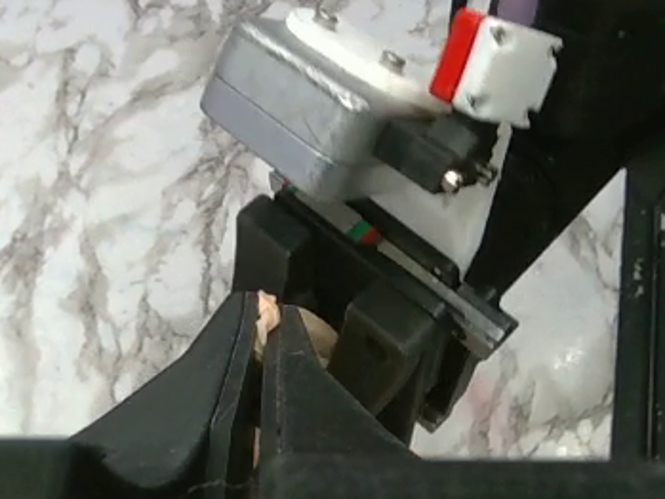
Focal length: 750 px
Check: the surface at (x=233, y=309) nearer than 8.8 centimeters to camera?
No.
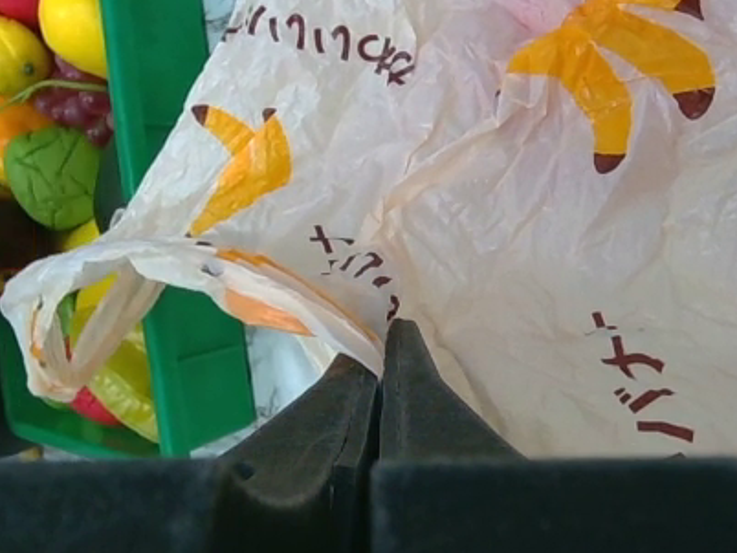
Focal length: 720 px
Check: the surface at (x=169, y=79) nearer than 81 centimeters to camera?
Yes.
